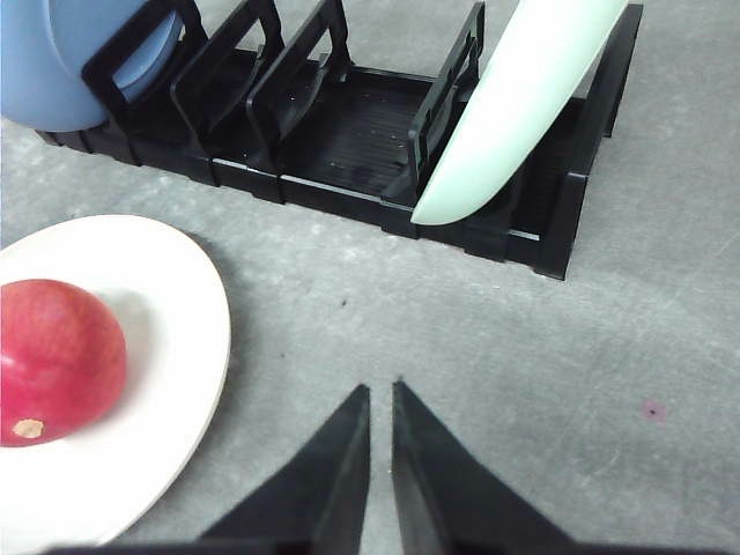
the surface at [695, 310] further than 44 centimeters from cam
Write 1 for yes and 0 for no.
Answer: 0
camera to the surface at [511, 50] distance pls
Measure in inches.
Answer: 5.9 inches
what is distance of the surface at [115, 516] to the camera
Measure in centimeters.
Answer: 23.3 centimeters
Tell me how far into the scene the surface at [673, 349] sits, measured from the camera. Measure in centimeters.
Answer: 24.5 centimeters
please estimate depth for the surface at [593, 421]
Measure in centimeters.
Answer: 23.5 centimeters
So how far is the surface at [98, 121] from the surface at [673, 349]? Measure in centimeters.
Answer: 37.2 centimeters
